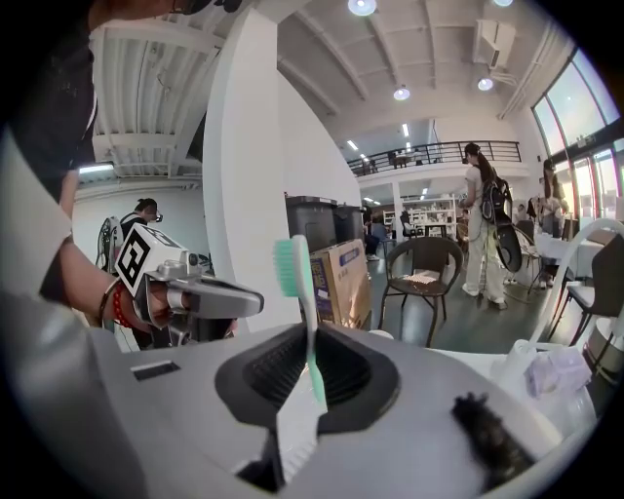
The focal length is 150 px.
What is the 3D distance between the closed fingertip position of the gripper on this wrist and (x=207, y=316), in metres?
0.115

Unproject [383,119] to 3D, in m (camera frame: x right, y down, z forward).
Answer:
(2.489, -4.642, 3.937)

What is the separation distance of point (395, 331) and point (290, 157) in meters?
2.086

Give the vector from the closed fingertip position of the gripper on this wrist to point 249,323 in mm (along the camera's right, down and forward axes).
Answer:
(-200, 183, 314)

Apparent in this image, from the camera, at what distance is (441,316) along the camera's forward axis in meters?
0.997

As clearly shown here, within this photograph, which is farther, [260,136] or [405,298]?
[405,298]

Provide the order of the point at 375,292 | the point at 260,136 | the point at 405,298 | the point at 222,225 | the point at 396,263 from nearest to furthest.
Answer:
the point at 222,225 → the point at 260,136 → the point at 405,298 → the point at 375,292 → the point at 396,263

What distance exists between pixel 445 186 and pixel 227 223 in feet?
21.710

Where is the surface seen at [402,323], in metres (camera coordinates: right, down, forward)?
(0.741, 0.620, 1.053)

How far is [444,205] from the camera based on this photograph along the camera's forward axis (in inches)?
163.90

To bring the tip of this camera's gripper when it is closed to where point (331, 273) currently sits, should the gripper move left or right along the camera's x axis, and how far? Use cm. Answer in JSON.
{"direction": "right", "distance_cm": 10.1}

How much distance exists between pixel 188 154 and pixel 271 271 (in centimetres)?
292.0

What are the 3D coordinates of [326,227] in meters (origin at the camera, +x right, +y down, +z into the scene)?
(0.092, -0.163, 1.088)

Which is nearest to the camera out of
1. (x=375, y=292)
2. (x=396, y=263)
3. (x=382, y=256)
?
(x=375, y=292)

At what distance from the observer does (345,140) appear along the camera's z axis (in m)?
4.743

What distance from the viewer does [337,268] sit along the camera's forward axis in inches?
32.99

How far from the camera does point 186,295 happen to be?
4.93 inches

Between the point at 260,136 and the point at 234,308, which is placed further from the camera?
the point at 260,136

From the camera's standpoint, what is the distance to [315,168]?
204.9cm

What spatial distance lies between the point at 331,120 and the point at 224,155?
20.736ft

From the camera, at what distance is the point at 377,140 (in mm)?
4679

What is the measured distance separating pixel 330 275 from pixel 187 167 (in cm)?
341.1

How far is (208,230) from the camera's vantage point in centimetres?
47.9

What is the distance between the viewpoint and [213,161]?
375mm

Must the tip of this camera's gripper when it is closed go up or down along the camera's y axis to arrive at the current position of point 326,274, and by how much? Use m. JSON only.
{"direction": "down", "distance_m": 0.087}

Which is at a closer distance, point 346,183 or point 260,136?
point 260,136

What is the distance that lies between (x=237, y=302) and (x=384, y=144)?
22.264ft
